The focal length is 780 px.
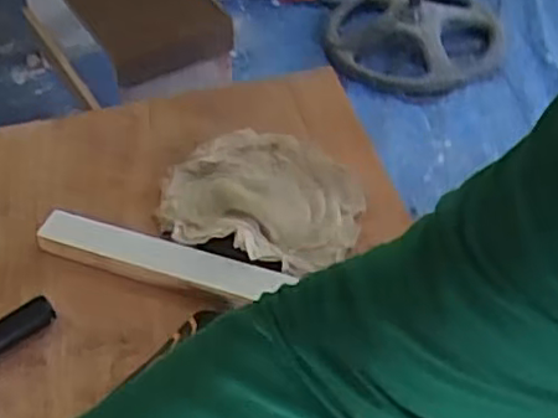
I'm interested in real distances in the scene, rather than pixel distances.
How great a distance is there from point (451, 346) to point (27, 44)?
7.222 ft

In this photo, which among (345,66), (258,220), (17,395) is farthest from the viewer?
(345,66)

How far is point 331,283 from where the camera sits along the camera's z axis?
347 mm

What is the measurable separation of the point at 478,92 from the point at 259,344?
1692 mm

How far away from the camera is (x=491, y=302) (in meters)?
0.261

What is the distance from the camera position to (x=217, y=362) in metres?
0.344

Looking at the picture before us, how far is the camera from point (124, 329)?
2.069ft

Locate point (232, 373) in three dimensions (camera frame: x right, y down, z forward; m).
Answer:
(-0.021, 0.073, 0.342)

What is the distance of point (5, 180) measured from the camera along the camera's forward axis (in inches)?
28.85

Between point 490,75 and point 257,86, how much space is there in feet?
4.153

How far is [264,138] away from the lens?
747 millimetres

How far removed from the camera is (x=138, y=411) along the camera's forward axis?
34.9cm

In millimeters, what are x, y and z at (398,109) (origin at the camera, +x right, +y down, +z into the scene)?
(301, -250, 1979)

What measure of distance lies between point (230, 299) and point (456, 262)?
37.5cm

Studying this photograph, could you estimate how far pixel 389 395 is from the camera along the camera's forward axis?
0.308m

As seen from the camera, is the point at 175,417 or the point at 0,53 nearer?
the point at 175,417

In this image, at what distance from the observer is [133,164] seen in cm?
78.4

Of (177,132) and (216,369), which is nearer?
(216,369)

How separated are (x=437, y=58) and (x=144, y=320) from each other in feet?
4.813

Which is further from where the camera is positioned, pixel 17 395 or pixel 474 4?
pixel 474 4

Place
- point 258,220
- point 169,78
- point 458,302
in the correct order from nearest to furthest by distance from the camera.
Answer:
point 458,302 → point 258,220 → point 169,78

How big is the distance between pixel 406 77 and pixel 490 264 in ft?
5.458

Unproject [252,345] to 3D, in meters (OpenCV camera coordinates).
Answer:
(-0.012, 0.060, 0.342)
